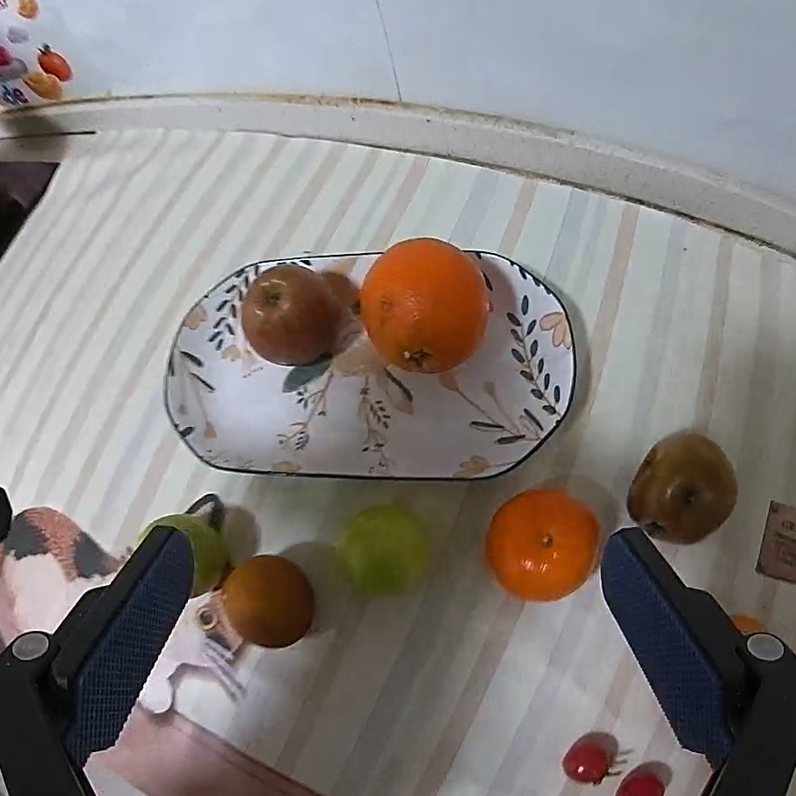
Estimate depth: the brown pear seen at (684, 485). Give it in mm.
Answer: 248
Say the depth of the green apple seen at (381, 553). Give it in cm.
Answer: 26.8
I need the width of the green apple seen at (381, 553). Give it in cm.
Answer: 4.9
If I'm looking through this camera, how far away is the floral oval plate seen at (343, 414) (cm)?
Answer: 35.5
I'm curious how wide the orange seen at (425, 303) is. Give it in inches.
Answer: 2.9
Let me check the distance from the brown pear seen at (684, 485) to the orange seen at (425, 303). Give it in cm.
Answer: 17.0
